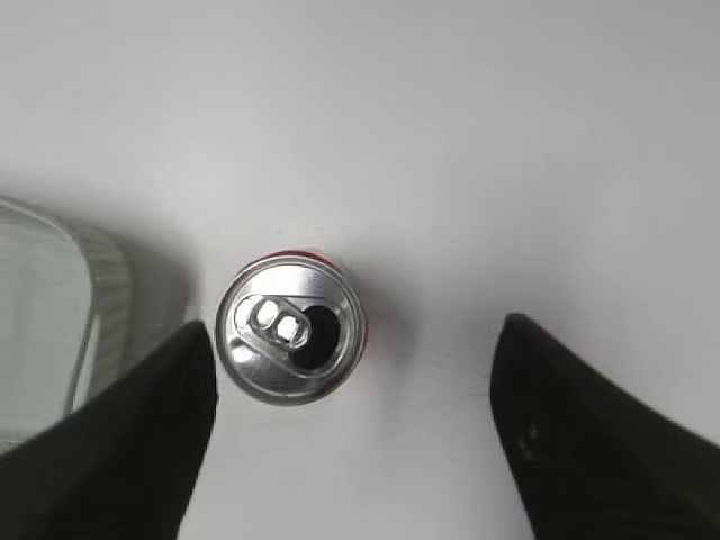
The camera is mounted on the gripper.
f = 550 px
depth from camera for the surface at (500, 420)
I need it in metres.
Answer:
About 0.118 metres.
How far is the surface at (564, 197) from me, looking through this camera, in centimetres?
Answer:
About 33.7 centimetres.
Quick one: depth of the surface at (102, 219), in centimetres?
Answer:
About 32.4 centimetres.
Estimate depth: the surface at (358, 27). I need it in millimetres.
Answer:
About 327 millimetres.
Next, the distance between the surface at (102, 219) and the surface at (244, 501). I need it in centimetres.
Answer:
About 18.7 centimetres.
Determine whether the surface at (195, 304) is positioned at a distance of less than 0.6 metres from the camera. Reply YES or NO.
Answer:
YES.
